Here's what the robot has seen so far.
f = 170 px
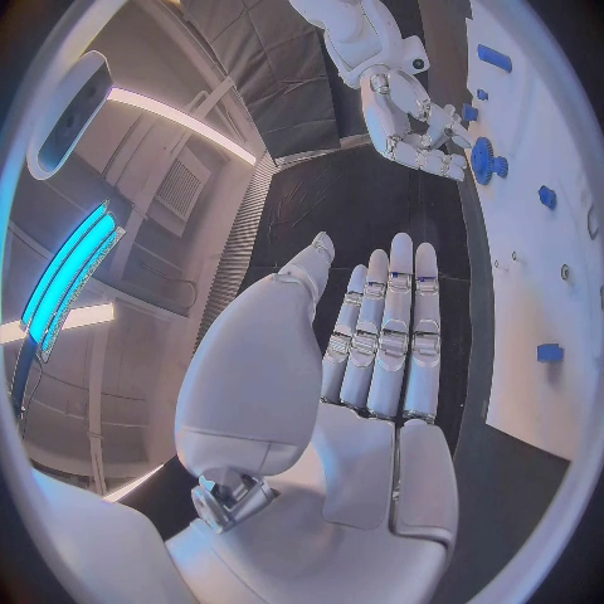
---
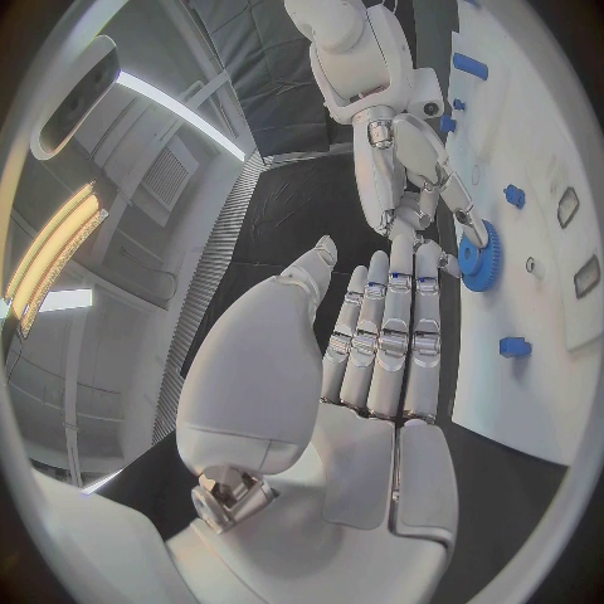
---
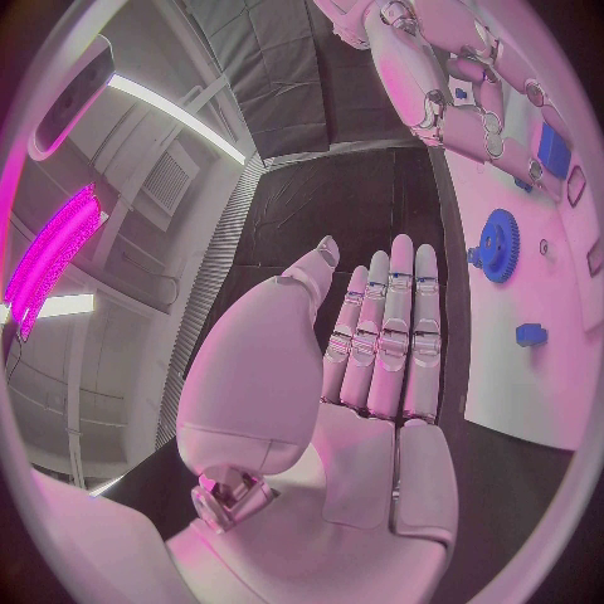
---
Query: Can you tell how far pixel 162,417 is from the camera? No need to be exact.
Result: 105 cm
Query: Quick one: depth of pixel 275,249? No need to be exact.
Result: 99 cm
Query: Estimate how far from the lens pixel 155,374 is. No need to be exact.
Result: 119 cm
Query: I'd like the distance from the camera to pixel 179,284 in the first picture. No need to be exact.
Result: 161 cm
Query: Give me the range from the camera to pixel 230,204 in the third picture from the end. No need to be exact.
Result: 158 cm
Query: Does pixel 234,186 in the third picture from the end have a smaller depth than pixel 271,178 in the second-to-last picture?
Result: No
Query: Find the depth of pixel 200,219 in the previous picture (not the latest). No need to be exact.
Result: 148 cm
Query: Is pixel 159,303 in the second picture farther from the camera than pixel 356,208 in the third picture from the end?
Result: Yes
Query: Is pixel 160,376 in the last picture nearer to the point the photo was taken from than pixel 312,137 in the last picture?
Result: No
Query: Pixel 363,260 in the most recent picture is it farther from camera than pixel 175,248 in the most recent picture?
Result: No
